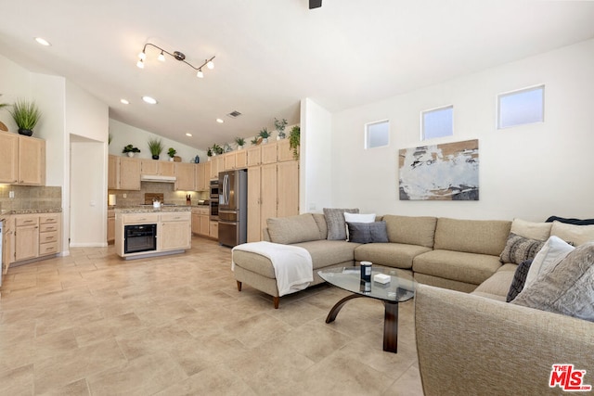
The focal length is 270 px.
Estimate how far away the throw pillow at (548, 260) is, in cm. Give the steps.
Edges: (522, 289), (574, 246)
Physical span ≈ 33.1 cm
Apparent span = √((574 − 522)² + (289 − 246)²) = 67 px
Distance = focal length × physical span / apparent span = 270 × 33.1 / 67 = 133.4 cm
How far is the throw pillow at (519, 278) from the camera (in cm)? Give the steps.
Edges: (525, 260), (511, 301)
Physical span ≈ 24.4 cm
Apparent span = √((525 − 511)² + (301 − 260)²) = 43 px
Distance = focal length × physical span / apparent span = 270 × 24.4 / 43 = 153.2 cm
